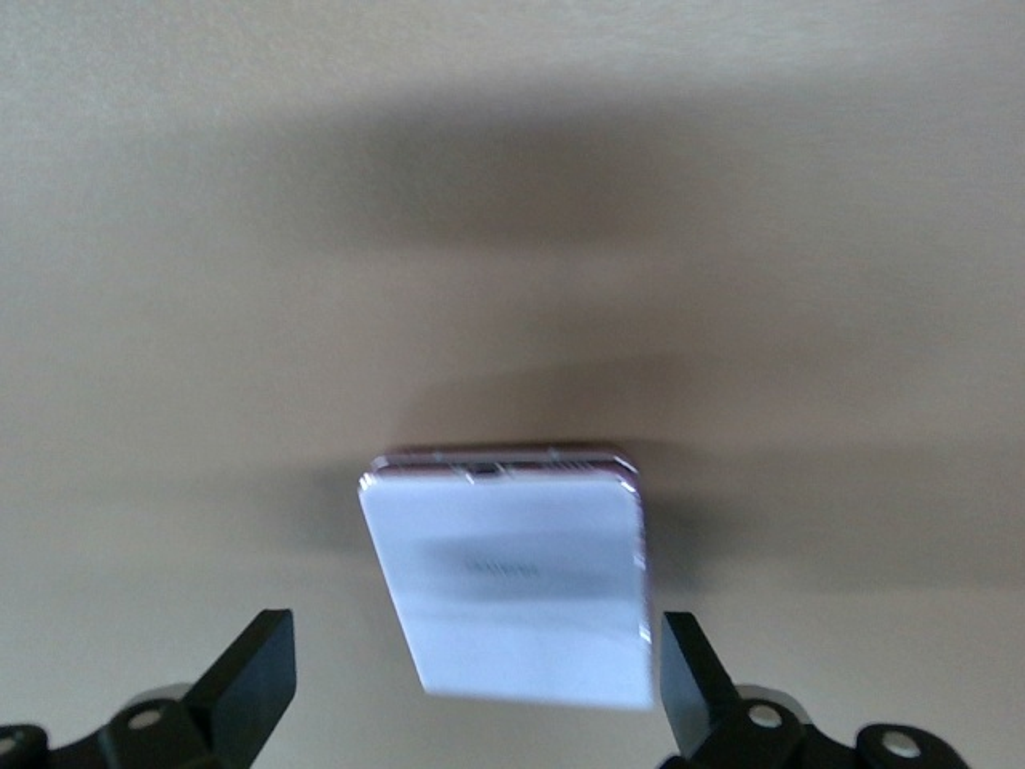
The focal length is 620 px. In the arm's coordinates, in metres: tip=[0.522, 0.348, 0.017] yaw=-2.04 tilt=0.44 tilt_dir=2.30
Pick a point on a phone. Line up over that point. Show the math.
Phone: pixel (510, 545)
Spot straight below the gripper: (485, 601)
Gap right in the picture ≈ 0.007 m
Gap up in the picture ≈ 0.023 m
Picture right, in the arm's axes = (cos(yaw), sin(yaw)) = (cos(-2.04), sin(-2.04)) = (-0.452, -0.892)
Picture up, in the arm's axes = (-sin(yaw), cos(yaw)) = (0.892, -0.452)
Move = gap right · picture right + gap up · picture up = 0.007 · (-0.452, -0.892) + 0.023 · (0.892, -0.452) = (0.017, -0.017) m
New position = tip + move = (0.522, 0.348) + (0.017, -0.017) = (0.539, 0.331) m
Distance to move = √(0.017² + (-0.017)²) = 0.024 m
Lined up before the move (within 0.02 m)? 0.024 ≥ 0.02, so no
